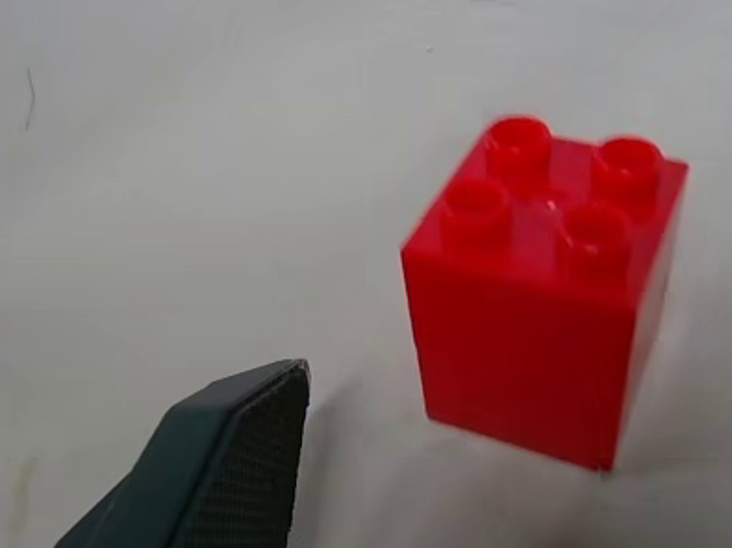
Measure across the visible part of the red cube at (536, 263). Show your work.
True size ≈ 4.5 cm
Opposite edges: (483, 434), (576, 141)
Apparent size = √((576 − 483)² + (434 − 141)²) = 307 px
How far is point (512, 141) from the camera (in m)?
0.101
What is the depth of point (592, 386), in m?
0.095
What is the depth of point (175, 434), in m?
0.070
